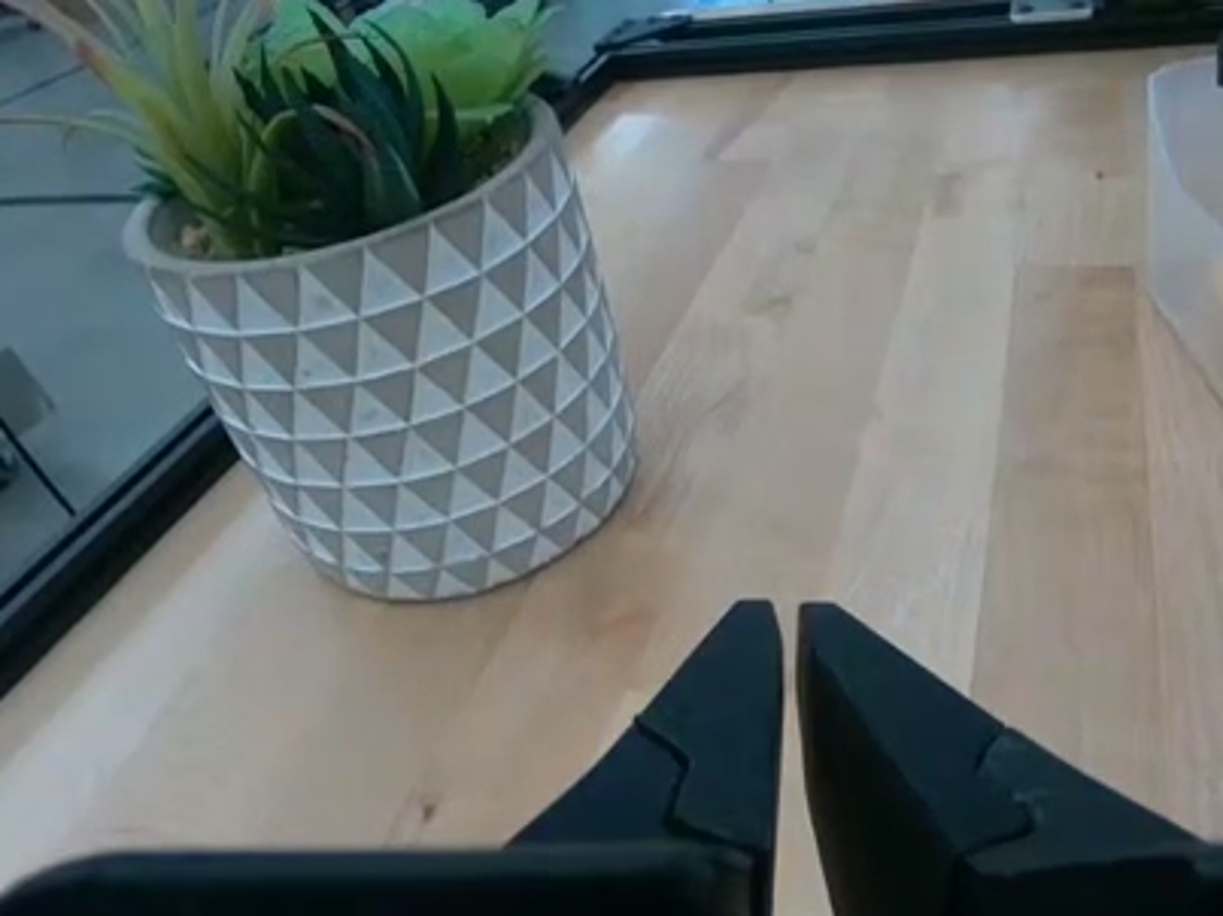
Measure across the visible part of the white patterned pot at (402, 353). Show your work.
Physical size ≈ 12.3 cm
Edges: (223, 420), (611, 321)
Apparent size = √((611 - 223)² + (420 - 321)²) = 400 px
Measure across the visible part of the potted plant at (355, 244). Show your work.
Physical size ≈ 12.1 cm
Edges: (174, 330), (560, 147)
Apparent size = √((560 - 174)² + (330 - 147)²) = 427 px
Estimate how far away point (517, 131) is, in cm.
29.4
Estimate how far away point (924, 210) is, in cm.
49.5
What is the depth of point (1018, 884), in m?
0.052
